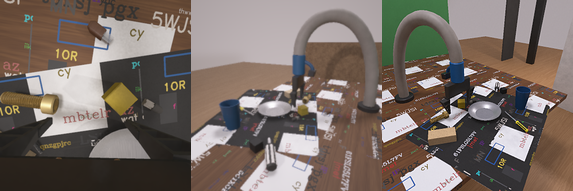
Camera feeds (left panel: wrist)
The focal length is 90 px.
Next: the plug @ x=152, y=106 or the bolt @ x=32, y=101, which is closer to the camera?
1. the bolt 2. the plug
1
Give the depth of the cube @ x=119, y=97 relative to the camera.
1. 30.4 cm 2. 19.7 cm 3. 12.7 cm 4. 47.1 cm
3
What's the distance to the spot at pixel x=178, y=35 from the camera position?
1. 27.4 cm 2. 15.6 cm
2
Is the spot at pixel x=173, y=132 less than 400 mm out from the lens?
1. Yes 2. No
1
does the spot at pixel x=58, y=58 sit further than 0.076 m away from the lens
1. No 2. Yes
2
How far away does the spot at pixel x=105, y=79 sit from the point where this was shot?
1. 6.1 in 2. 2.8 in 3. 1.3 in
1
